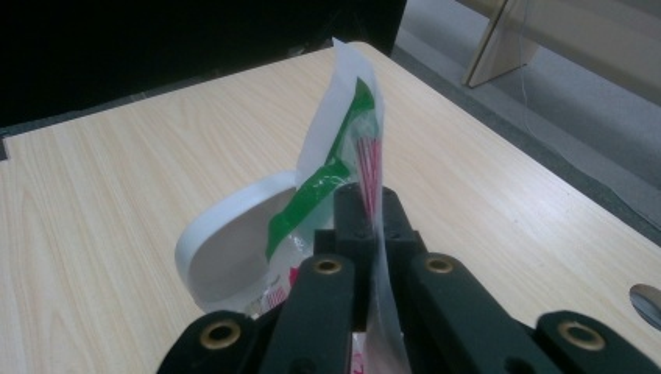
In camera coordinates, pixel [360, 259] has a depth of 8.1 centimeters.
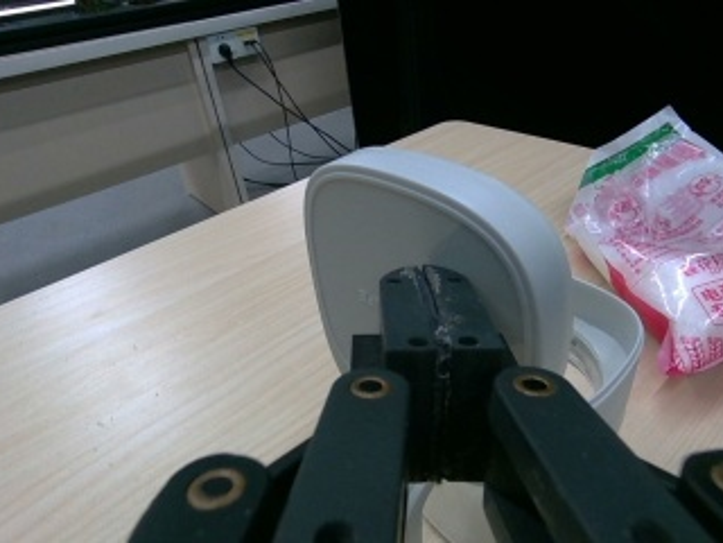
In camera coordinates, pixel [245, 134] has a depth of 164.5 centimeters.
